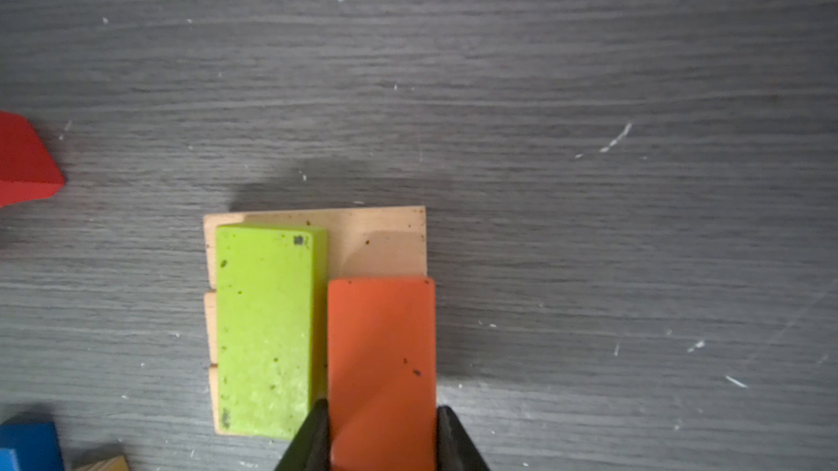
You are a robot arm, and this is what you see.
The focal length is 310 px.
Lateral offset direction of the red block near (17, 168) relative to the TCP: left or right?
Left.
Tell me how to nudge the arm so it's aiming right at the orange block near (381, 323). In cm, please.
0.1 cm left / 3.3 cm up.
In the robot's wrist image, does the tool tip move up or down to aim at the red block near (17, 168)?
Up.
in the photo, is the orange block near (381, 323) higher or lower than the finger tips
Higher.
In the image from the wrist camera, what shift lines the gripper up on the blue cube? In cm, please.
14.9 cm left / 4.1 cm down.
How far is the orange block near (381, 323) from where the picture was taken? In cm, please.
8.1 cm.
